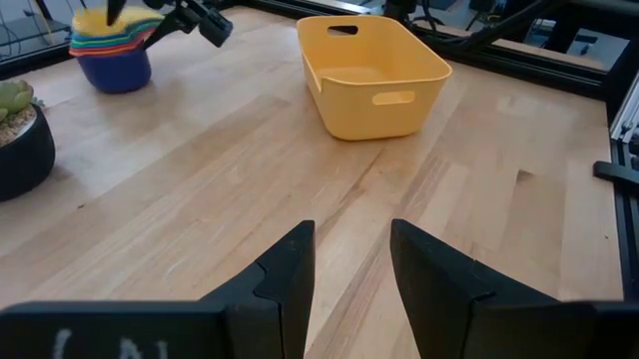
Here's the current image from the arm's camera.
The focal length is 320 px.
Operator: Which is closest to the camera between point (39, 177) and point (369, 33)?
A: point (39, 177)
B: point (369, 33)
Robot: A
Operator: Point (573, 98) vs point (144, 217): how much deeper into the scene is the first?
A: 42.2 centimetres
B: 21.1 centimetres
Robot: B
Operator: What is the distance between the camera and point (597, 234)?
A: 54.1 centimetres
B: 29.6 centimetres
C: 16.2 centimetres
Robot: B
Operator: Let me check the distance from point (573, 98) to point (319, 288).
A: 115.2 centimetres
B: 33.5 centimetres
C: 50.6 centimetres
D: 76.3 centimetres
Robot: C
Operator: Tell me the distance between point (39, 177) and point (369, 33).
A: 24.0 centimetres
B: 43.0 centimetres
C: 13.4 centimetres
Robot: B
